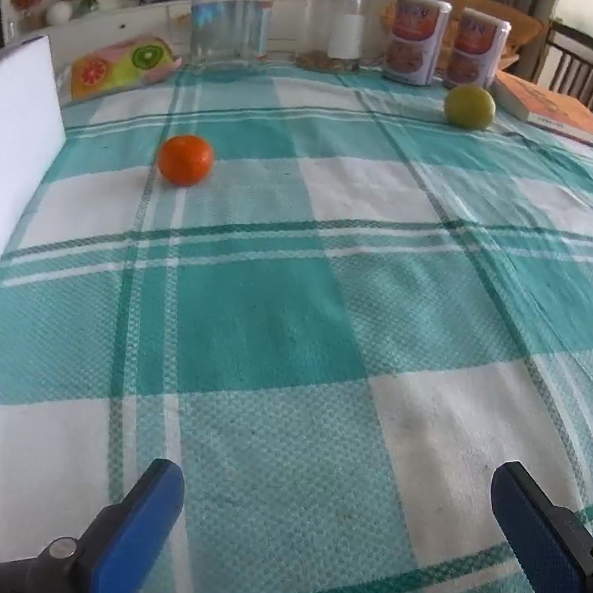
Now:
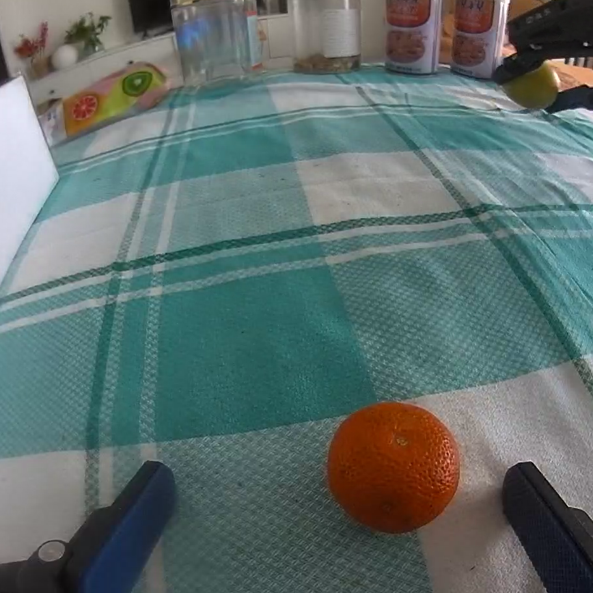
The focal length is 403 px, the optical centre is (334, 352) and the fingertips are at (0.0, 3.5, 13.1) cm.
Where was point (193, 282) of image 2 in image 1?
[207, 258]
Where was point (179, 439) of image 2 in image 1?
[200, 392]
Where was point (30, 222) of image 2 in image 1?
[39, 182]
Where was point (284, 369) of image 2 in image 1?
[291, 340]
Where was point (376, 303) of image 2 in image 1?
[367, 294]
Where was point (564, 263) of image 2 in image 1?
[524, 278]
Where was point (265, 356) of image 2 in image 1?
[275, 328]
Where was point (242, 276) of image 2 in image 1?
[252, 257]
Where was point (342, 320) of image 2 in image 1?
[339, 305]
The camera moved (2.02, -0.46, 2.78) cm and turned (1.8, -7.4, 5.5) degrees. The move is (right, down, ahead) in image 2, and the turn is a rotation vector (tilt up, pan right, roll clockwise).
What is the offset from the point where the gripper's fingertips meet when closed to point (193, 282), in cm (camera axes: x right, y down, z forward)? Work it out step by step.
Match in image 1: (207, 258)
Lens distortion: small
Corrected for the turn = (207, 258) rotated by (-1.8, 7.4, -5.5) degrees = (255, 284)
Disparity in x = 255 − 193 = 62 px
Pixels from centre = 255 − 334 = -79 px
Depth = (focal length × move right − pixels from centre × move ahead) / disparity = (403 × 2.02 − (-79) × 2.78) / 62 = (814.06 − (-219.62)) / 62 = 1033.68 / 62 = 16.7 cm
Right of the camera ≈ -6.1 cm
Down from the camera ≈ -3.1 cm
From the fingertips = (right, down, depth) − fingertips = (-6.1, -3.1, 16.7) − (0.0, 3.5, 13.1) = (-6.1, -6.6, 3.6) cm
If I closed now, would that point be between the fingertips? no
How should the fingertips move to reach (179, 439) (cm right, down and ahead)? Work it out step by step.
Match in image 1: (200, 392)
Lens distortion: large, but it mostly cancels out here
Corrected for the turn = (200, 392) rotated by (-1.8, 7.4, -5.5) degrees = (260, 413)
Disparity in x = 260 − 179 = 81 px
Pixels from centre = 260 − 334 = -74 px
Depth = (focal length × move right − pixels from centre × move ahead) / disparity = (403 × 2.02 − (-74) × 2.78) / 81 = (814.06 − (-205.72)) / 81 = 1019.78 / 81 = 12.6 cm
Right of the camera ≈ -5.2 cm
Down from the camera ≈ 2.9 cm
From the fingertips = (right, down, depth) − fingertips = (-5.2, 2.9, 12.6) − (0.0, 3.5, 13.1) = (-5.2, -0.6, -0.5) cm
If I closed now, would that point be between the fingertips? no
